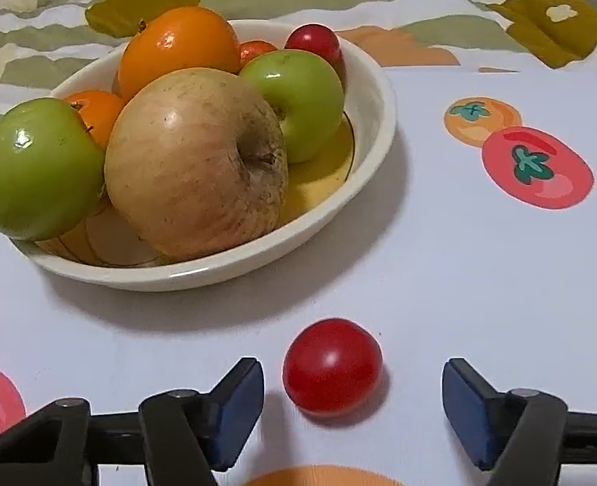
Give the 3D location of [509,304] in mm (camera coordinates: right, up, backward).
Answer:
(82, -24, -188)

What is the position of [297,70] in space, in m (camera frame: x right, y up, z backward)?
(-0.001, 0.074, -0.213)

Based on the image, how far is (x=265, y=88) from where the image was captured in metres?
0.211

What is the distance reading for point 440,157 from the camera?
0.806 feet

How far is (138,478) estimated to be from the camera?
0.479 feet

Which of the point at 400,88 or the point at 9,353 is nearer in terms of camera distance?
the point at 9,353

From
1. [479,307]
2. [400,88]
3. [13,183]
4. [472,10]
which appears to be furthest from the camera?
[472,10]

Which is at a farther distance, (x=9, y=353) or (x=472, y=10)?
(x=472, y=10)

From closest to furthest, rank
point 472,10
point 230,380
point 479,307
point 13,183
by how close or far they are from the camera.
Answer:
point 230,380
point 13,183
point 479,307
point 472,10

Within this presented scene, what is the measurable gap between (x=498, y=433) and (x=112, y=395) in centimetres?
13.9

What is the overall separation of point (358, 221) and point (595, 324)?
0.109 meters

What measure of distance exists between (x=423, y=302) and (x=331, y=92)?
99mm

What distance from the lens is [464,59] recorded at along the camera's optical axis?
593 millimetres

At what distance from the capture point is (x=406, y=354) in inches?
7.07

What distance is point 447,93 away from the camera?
28.1cm

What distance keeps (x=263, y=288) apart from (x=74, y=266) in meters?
0.074

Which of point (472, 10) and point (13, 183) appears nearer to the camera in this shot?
point (13, 183)

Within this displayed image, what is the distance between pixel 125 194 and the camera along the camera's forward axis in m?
0.167

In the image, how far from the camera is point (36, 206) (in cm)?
16.8

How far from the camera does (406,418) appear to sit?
16.4 cm

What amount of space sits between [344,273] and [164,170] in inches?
3.31

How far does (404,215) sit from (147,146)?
0.115 meters

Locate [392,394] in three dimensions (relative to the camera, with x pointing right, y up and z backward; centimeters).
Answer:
(3.2, -5.2, -17.0)
